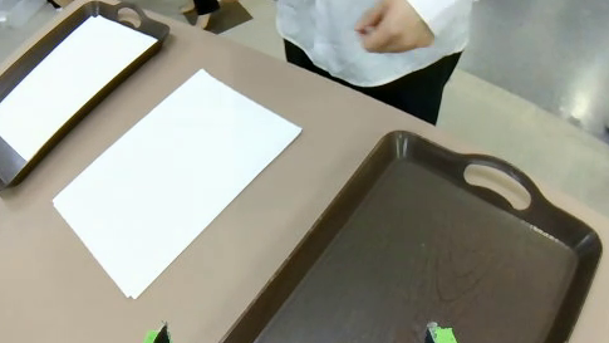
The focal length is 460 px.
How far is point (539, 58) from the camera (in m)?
1.62
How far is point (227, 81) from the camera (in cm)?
68.3
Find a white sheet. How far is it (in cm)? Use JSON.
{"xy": [145, 200], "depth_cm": 60.5}
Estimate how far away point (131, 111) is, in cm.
71.3
